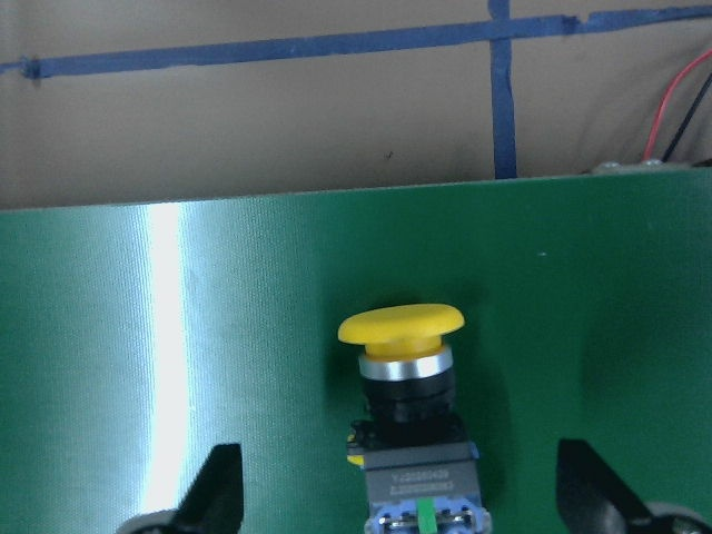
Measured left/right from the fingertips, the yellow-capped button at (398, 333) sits 1 mm to the right.
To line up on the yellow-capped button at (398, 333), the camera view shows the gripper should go up.
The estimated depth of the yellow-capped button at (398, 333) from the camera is 164 mm.
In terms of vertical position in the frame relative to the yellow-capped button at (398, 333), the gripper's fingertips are further down.
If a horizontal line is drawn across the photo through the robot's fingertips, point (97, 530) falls below it.
